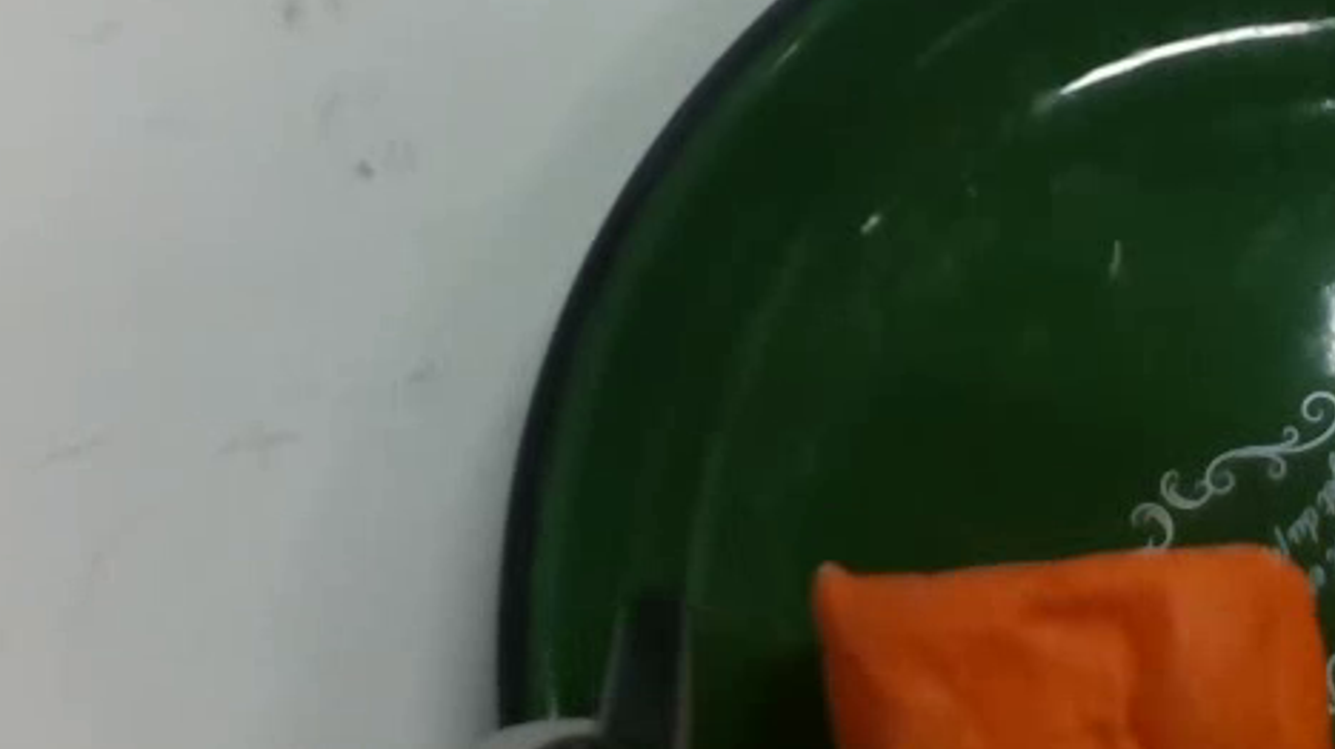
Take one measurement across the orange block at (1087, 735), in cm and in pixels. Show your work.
Physical size ≈ 5.5 cm
Edge pixels: (838, 746), (1330, 725)
Size in pixels = √((1330 - 838)² + (746 - 725)²) = 492 px
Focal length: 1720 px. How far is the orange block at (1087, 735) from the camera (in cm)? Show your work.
Depth = focal length × physical size / size in pixels = 1720 × 5.5 / 492 = 19.2 cm
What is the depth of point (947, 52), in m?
0.245
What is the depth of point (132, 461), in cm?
25.6
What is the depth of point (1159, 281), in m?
0.247
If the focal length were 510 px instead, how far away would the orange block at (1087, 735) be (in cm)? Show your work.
Depth = focal length × physical size / size in pixels = 510 × 5.5 / 492 = 5.7 cm
